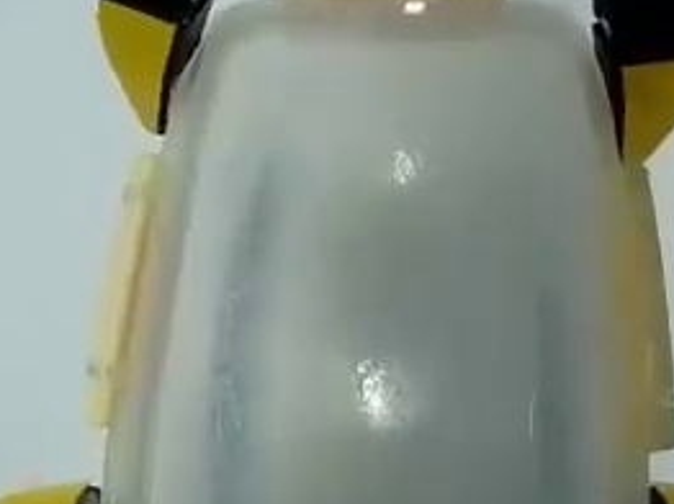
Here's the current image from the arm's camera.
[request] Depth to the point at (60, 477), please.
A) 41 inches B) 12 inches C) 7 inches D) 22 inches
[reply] C
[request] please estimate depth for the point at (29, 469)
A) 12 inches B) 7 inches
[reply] B
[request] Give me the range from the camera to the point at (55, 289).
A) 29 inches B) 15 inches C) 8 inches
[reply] C
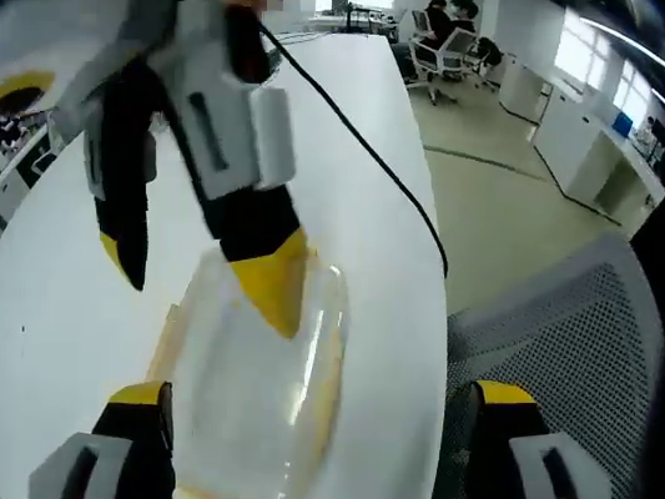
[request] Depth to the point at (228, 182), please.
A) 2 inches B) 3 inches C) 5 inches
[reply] B
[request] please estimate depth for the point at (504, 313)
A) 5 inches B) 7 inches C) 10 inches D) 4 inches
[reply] B
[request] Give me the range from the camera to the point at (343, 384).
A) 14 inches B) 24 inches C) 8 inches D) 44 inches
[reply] C
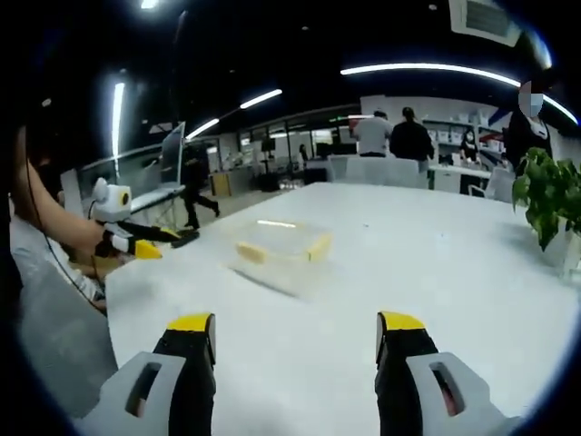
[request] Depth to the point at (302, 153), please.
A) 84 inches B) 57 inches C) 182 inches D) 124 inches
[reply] C
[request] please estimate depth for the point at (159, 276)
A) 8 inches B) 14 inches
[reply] B
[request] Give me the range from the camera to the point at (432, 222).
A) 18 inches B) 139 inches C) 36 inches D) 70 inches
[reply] A
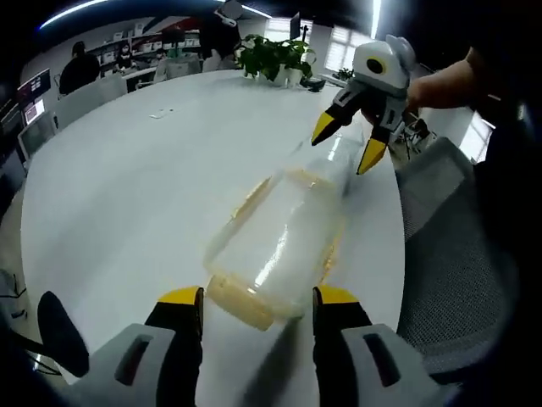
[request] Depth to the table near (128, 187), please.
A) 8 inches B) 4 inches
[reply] A
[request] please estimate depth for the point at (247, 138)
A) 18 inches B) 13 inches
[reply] B
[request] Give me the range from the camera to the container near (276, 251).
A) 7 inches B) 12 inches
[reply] A
